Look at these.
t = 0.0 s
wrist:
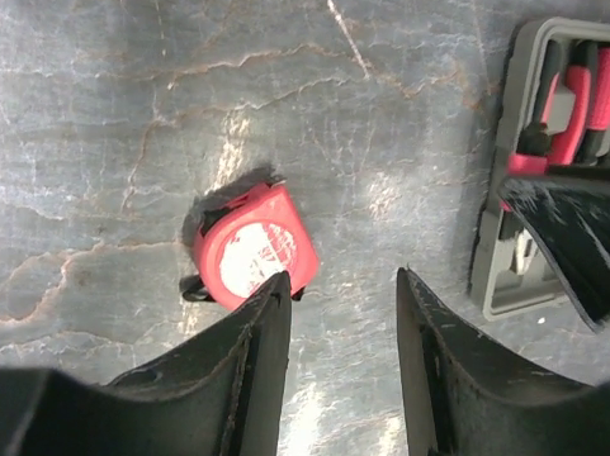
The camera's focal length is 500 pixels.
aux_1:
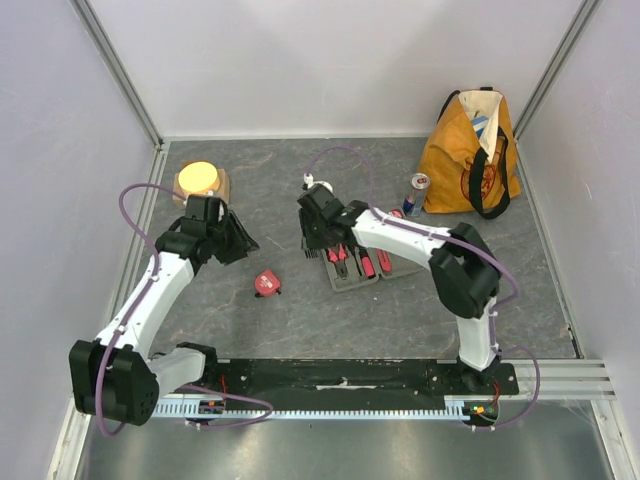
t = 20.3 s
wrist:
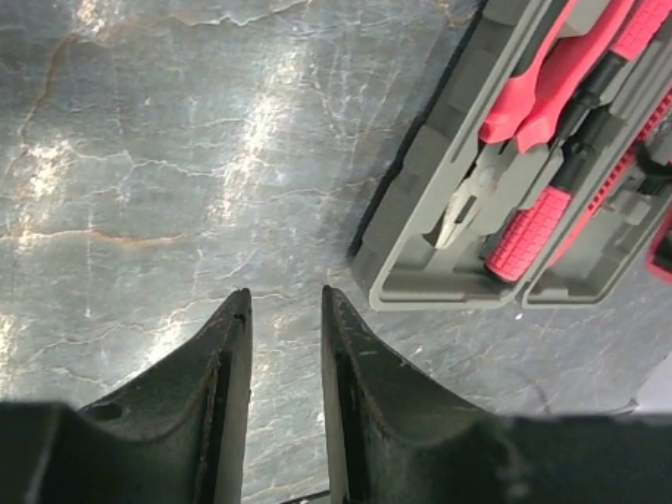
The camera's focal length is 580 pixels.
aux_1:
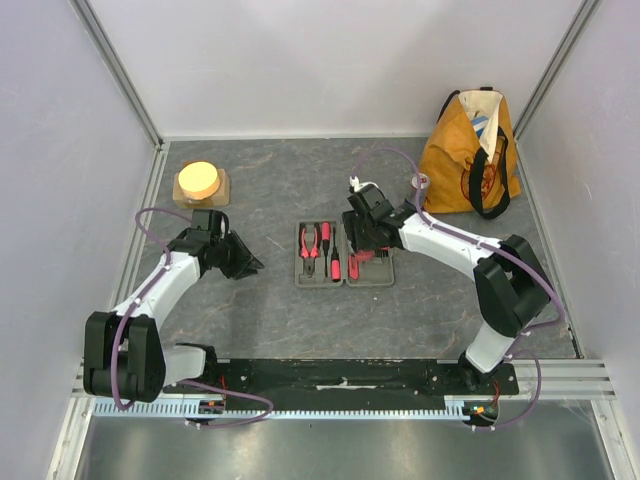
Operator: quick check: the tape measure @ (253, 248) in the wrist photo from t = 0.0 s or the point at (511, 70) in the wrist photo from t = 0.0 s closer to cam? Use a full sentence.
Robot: The tape measure @ (253, 248) in the wrist photo from t = 0.0 s is nearer the lens.
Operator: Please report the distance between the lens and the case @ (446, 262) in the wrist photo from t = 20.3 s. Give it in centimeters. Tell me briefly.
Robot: Its depth is about 29.4 centimeters.
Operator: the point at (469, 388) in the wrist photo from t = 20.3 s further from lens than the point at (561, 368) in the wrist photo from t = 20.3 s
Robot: no
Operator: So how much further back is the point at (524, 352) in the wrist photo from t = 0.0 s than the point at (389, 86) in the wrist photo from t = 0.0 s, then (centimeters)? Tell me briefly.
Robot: Estimated 14.7 centimeters.
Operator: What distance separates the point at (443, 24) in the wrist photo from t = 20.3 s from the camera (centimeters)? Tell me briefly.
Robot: It's roughly 21.3 centimeters from the lens.
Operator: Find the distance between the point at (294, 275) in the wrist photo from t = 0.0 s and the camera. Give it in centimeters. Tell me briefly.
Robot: That's 26.6 centimeters.
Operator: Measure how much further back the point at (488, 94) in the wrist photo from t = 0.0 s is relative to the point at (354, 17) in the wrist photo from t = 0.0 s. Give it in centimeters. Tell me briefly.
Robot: by 5.2 centimeters
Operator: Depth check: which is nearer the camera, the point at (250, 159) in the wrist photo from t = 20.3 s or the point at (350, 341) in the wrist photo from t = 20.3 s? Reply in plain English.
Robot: The point at (350, 341) in the wrist photo from t = 20.3 s, I think.
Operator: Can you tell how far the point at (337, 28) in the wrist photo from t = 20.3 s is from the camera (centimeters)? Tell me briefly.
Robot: Roughly 18.6 centimeters from the viewpoint.
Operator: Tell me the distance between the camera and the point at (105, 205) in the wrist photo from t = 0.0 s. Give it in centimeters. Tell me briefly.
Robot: The depth is 23.7 centimeters.
